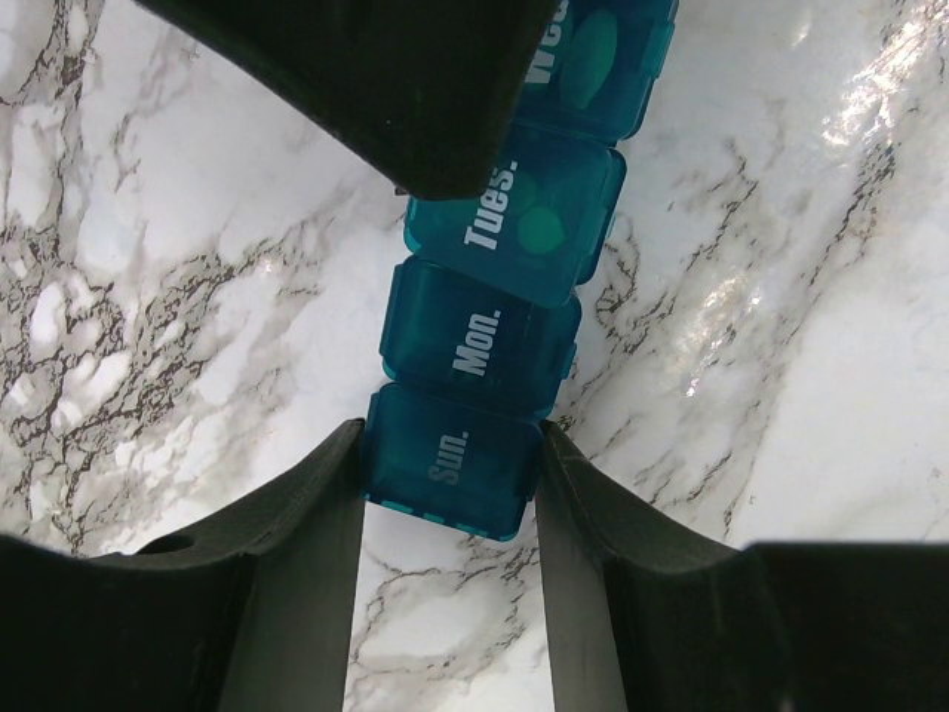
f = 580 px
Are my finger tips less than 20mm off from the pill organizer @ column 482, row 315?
no
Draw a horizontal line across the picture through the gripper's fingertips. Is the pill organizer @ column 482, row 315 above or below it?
above
